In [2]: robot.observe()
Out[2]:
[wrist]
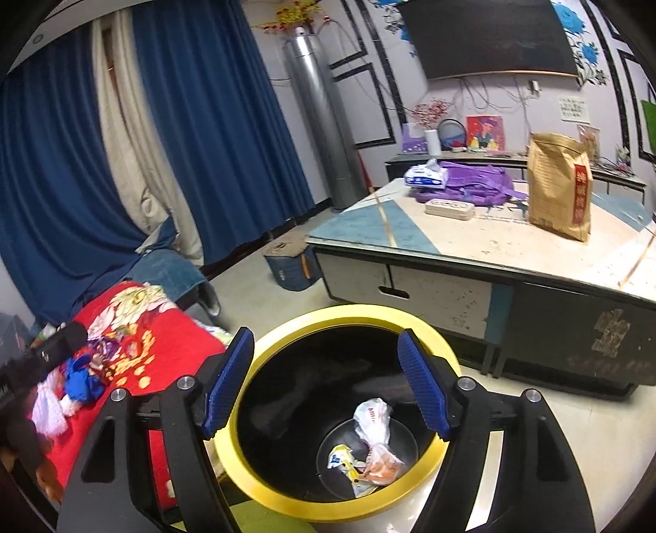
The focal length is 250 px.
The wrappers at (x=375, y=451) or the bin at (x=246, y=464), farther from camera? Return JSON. {"result": "wrappers"}
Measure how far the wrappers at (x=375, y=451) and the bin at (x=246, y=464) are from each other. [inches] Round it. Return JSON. {"result_in": 9}
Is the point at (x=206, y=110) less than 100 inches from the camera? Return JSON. {"result": true}
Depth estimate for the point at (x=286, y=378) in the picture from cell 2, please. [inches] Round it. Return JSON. {"result_in": 13}
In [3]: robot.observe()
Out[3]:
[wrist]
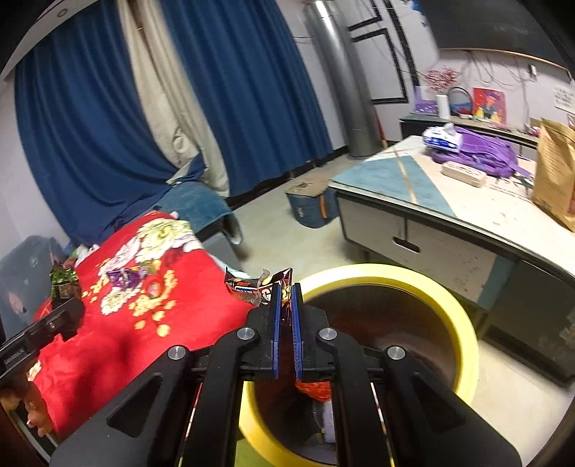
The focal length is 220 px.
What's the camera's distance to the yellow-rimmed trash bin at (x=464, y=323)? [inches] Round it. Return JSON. {"result_in": 6}
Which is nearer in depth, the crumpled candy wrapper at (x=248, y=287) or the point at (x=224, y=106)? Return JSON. {"result": "crumpled candy wrapper at (x=248, y=287)"}
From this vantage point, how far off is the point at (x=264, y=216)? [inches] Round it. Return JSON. {"result_in": 67}
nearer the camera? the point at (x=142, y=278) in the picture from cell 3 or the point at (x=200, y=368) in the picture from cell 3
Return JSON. {"result": "point at (x=200, y=368) in the picture from cell 3"}
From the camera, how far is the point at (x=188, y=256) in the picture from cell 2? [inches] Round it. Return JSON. {"result_in": 68}
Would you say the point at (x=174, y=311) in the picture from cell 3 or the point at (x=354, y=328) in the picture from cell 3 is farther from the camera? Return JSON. {"result": "point at (x=354, y=328) in the picture from cell 3"}
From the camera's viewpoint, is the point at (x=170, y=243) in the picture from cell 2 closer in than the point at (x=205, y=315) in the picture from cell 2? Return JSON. {"result": false}
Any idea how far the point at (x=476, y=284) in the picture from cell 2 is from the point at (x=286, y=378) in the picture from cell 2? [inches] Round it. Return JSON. {"result_in": 18}
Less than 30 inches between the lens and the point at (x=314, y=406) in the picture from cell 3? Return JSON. {"result": true}
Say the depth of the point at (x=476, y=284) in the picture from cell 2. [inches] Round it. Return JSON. {"result_in": 20}
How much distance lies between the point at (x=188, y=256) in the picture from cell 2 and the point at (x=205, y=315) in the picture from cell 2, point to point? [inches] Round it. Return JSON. {"result_in": 36}
